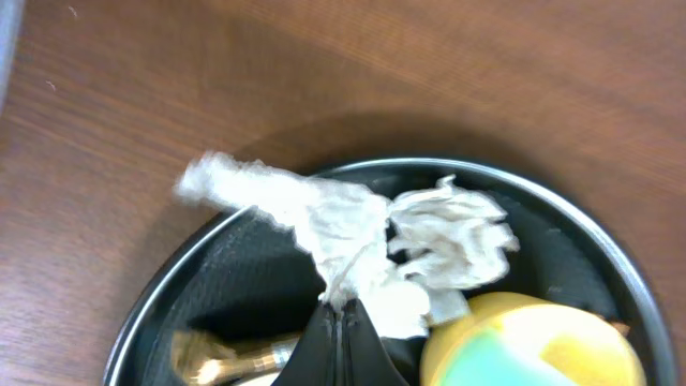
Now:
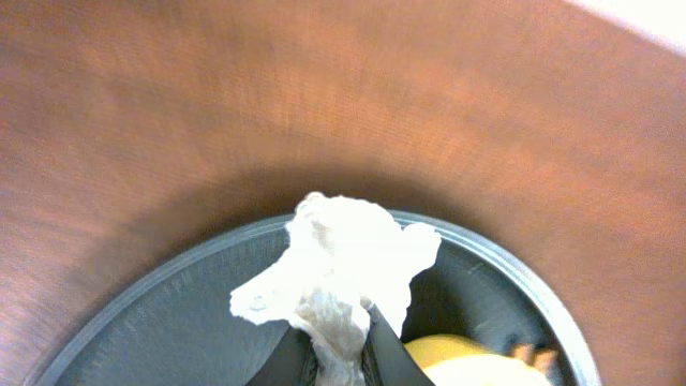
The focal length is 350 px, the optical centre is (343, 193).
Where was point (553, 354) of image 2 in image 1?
[627, 328]
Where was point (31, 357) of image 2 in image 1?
[151, 267]
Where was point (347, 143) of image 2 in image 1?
[440, 95]
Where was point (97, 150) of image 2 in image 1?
[214, 87]
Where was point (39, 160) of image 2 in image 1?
[166, 93]
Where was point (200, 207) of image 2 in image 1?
[300, 146]
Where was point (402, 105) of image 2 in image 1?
[496, 61]
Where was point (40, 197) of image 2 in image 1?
[165, 127]
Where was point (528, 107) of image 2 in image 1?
[627, 70]
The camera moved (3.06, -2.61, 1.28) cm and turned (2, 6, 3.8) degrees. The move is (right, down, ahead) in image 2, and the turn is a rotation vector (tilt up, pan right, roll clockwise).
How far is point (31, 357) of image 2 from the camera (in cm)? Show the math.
Same point in image 1: (151, 267)
Lens distortion: small
With the camera's turn undone = (151, 267) rotated by (-2, -6, -3.8) degrees = (105, 300)
Parallax in x = 105 - 31 = 74 px
Pixels from centre = 105 - 343 = -238 px
Depth = (focal length · move right - pixels from centre · move ahead) / parallax = (350 · 3.06 - (-238) · 1.28) / 74 = (1071 - (-304.64)) / 74 = 1375.64 / 74 = 18.6 cm
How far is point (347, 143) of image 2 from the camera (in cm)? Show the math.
Same point in image 1: (440, 95)
Lens distortion: small
With the camera's turn undone = (440, 95) rotated by (-2, -6, -3.8) degrees = (395, 105)
Parallax in x = 395 - 347 = 48 px
Pixels from centre = 395 - 343 = 52 px
Depth = (focal length · move right - pixels from centre · move ahead) / parallax = (350 · 3.06 - 52 · 1.28) / 48 = (1071 - 66.56) / 48 = 1004.44 / 48 = 20.9 cm
